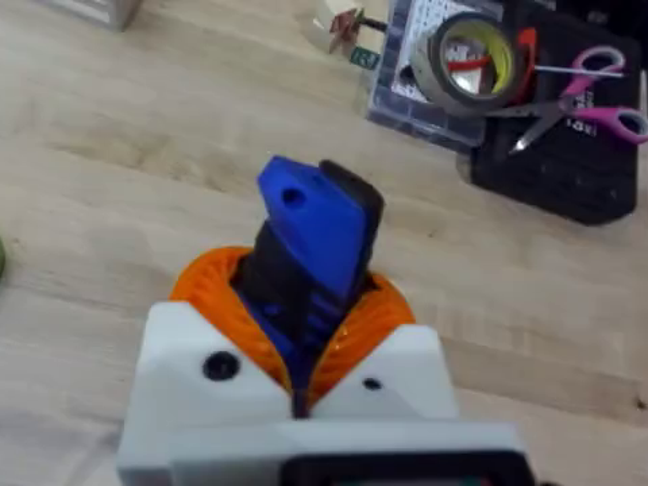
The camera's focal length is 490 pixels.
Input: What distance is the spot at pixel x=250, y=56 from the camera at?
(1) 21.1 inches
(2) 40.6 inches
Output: 1
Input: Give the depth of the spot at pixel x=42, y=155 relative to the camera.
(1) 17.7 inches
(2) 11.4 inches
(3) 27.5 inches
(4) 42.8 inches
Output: 1
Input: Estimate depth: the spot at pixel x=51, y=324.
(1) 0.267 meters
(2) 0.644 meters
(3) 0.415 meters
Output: 3
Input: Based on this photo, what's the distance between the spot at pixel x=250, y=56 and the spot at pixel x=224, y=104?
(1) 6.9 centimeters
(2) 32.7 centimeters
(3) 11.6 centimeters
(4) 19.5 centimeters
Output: 1
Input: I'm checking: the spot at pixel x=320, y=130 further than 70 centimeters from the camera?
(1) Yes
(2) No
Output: 2
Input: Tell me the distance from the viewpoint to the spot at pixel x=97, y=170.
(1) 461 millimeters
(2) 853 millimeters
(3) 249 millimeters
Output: 1
